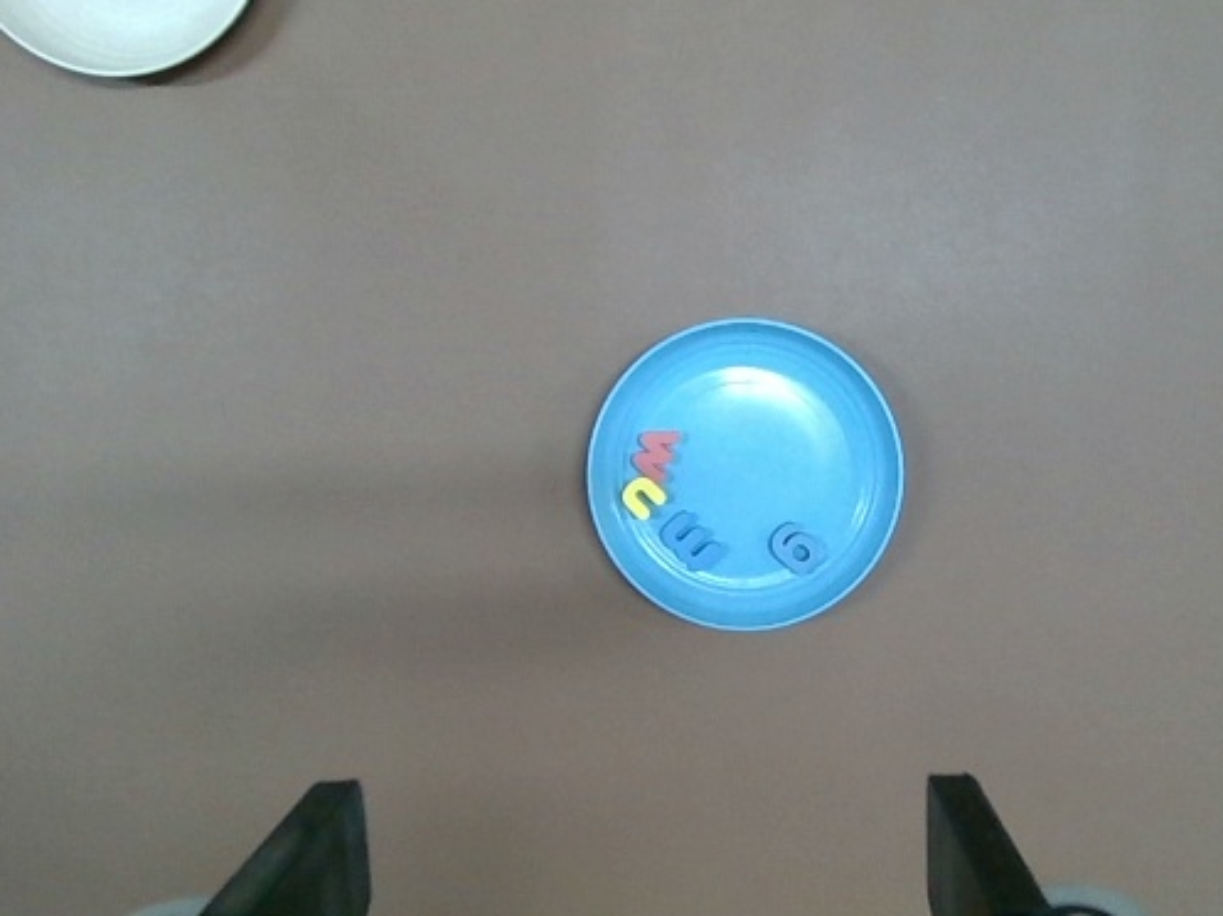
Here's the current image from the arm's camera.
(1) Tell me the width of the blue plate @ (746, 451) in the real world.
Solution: 19.6 cm
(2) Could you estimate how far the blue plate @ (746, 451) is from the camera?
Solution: 61.2 cm
